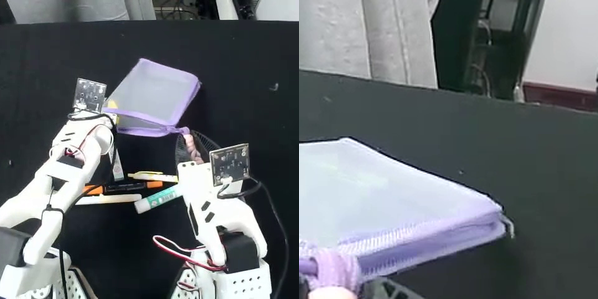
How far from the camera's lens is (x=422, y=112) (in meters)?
0.466

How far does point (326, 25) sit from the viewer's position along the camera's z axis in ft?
2.185

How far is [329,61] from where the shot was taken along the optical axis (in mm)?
673

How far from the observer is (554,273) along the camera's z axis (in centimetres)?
33.0

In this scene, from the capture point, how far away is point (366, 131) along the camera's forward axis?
43.9 cm

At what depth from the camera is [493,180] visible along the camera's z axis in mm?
397

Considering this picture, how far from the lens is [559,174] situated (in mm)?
410

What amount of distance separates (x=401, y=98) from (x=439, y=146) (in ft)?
0.256

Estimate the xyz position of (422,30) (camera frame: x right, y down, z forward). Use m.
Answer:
(-0.033, -0.145, 0.698)

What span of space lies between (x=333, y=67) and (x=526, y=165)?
34.3 cm

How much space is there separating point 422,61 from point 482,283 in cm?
43.4

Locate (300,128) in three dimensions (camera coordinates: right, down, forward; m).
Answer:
(-0.117, -0.017, 0.438)

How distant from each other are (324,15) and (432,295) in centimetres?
45.3

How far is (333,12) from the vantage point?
2.171 ft

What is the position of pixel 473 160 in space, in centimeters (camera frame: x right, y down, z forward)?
(1.8, 0.8, 41.5)

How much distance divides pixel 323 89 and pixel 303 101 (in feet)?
0.078

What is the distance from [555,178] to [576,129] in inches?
2.76

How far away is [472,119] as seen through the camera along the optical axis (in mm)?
461
